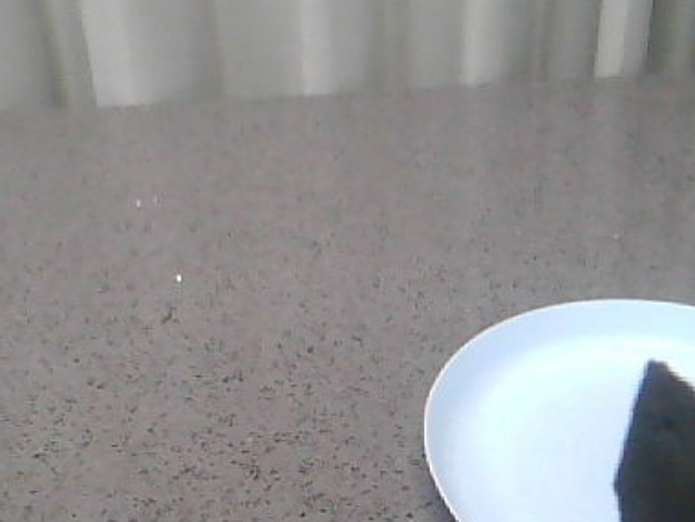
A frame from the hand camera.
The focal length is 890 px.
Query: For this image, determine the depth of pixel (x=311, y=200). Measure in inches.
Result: Roughly 22.6 in from the viewpoint.
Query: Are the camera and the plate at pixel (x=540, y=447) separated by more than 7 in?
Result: Yes.
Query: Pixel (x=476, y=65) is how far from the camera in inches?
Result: About 29.2 in.
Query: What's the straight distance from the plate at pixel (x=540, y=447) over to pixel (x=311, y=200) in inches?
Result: I'd say 9.8 in.
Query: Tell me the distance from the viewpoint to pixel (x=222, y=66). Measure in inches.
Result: Looks like 29.9 in.
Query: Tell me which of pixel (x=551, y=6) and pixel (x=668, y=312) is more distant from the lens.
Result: The farther one is pixel (x=551, y=6).
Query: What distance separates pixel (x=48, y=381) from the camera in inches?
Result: It's 16.8 in away.
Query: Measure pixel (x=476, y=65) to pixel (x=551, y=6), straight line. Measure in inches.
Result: About 2.9 in apart.
